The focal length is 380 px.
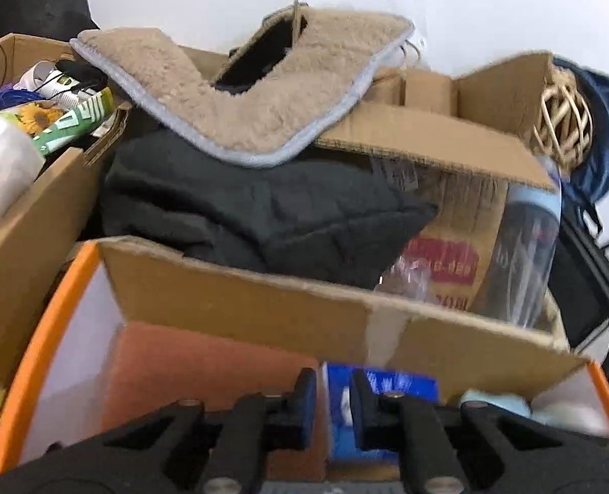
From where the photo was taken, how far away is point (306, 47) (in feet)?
1.05

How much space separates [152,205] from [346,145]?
13.0cm

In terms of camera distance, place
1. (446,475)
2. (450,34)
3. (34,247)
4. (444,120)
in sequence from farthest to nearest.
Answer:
1. (450,34)
2. (444,120)
3. (34,247)
4. (446,475)

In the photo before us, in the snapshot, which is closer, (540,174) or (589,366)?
(589,366)

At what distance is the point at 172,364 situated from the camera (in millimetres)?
157

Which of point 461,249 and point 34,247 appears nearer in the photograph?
point 34,247

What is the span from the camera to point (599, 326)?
49.2 cm

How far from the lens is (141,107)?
242 mm

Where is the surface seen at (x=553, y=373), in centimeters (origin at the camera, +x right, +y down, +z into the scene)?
(17.4, 8.6, 21.2)

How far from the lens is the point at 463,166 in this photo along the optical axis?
249 mm

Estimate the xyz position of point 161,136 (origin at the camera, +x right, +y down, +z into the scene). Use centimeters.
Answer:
(-9.1, -7.2, 22.3)

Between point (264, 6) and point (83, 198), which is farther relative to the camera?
point (264, 6)

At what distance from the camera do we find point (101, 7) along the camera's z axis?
51.4 cm

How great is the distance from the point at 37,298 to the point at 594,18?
949mm

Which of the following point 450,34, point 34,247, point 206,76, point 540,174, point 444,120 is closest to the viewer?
point 34,247

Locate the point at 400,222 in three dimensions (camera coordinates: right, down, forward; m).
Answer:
(0.055, -0.015, 0.214)

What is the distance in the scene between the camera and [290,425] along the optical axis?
3.48 inches

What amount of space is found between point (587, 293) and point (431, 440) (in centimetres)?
54.6

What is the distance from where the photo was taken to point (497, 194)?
1.116 ft

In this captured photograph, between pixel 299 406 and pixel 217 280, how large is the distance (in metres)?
0.08

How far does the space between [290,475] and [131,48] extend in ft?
1.04

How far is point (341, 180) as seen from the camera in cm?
21.5

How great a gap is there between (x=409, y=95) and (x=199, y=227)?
44.6 centimetres
